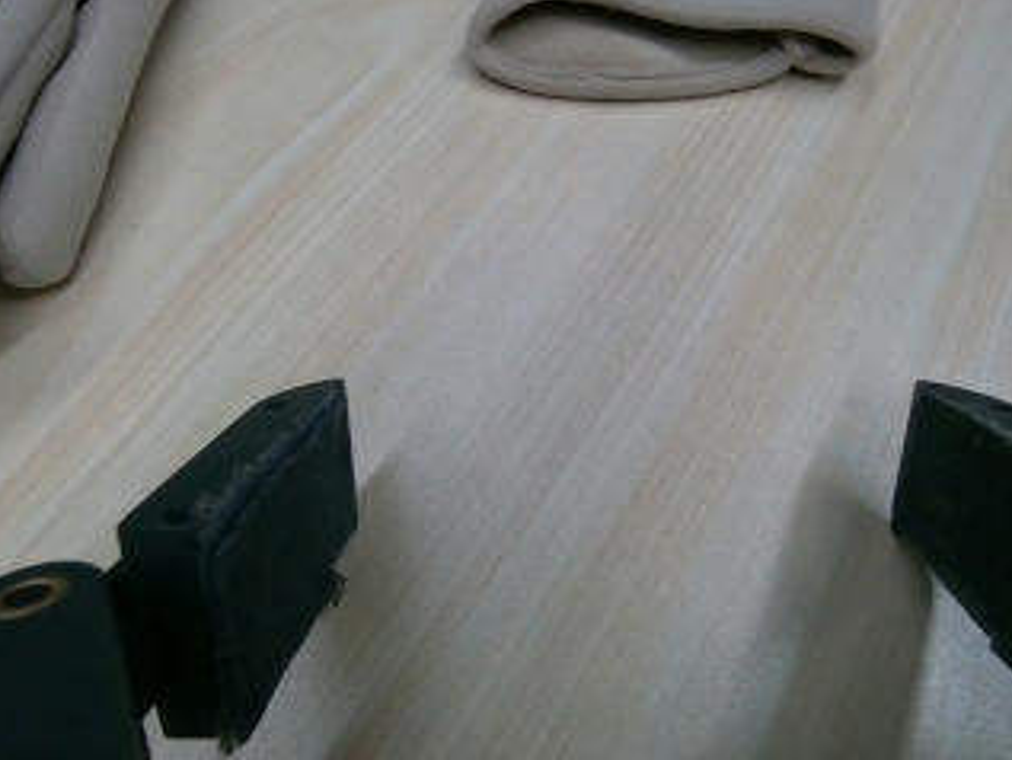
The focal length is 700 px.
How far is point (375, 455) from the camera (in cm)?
10.8
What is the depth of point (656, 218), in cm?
13.0
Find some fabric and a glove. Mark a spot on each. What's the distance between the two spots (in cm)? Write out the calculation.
Fabric: pixel (576, 46), depth ≈ 15.3 cm
Glove: pixel (14, 65), depth ≈ 12.4 cm
Gap in the image plane ≈ 10.3 cm
Depth gap = 15.3 - 12.4 = 2.9 cm
Total distance = sqrt(gap in the image plane^2 + depth gap^2) = sqrt(10.3^2 + 2.9^2) = 10.7 cm
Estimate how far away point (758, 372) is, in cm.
11.5
